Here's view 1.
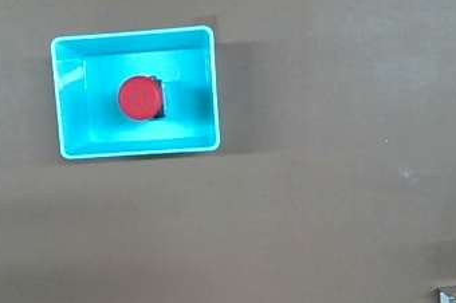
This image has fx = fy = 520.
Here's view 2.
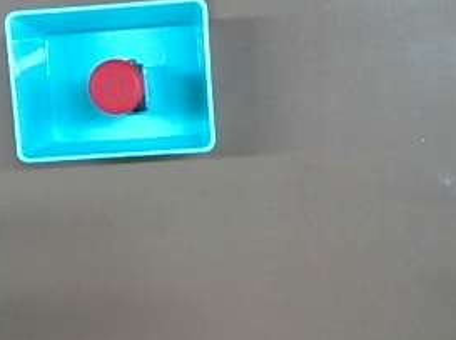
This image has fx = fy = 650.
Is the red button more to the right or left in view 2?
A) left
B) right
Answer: A
